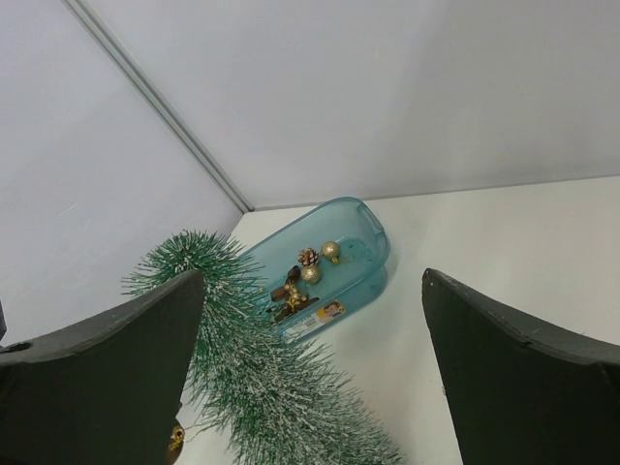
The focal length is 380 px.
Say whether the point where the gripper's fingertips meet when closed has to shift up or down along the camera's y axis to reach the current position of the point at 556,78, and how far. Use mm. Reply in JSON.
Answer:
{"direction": "up", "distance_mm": 236}

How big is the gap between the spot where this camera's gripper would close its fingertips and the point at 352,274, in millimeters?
568

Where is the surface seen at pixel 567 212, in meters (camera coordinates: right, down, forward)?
(0.384, -0.033, 0.569)

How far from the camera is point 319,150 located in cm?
83.6

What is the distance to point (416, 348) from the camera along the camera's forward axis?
542mm

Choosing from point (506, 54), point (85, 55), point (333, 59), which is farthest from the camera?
point (85, 55)

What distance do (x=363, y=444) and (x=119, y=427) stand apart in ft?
0.984

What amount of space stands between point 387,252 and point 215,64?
52.9 cm

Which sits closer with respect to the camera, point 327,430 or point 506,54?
point 327,430

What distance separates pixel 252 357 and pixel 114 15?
866 millimetres

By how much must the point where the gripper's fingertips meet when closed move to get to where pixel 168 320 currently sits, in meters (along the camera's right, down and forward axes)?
(-0.043, 0.009, -0.036)

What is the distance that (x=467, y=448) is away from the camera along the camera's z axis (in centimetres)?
10.6

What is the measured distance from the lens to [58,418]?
0.217ft

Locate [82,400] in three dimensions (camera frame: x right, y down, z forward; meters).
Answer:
(-0.045, 0.032, 0.073)

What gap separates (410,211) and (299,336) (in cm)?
32.9

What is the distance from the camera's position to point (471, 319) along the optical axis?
4.02 inches

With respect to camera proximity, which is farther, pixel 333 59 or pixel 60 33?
pixel 60 33

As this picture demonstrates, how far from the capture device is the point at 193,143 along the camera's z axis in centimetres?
100.1

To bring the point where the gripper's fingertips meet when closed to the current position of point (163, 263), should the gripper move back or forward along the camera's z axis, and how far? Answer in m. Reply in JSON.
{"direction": "forward", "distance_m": 0.048}

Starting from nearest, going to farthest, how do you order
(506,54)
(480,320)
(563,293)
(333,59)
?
(480,320) < (563,293) < (506,54) < (333,59)

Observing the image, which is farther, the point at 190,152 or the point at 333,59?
the point at 190,152

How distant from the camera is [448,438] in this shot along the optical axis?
439mm

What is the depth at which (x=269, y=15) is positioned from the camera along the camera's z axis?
645 mm

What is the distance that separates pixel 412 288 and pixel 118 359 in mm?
575

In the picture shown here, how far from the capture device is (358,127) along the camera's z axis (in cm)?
74.1

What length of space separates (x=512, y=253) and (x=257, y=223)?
25.89 inches

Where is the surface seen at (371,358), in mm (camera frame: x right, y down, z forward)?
(86, 187, 567)
